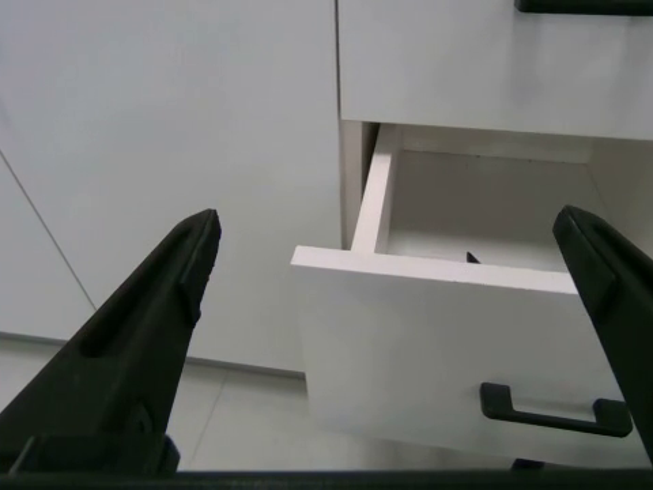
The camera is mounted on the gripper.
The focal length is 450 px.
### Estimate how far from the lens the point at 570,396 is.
320 mm

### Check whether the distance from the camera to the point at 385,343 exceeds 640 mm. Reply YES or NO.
NO

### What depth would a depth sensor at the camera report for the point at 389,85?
383 mm

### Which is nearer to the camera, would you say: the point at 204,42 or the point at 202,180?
the point at 204,42

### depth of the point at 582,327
258 mm

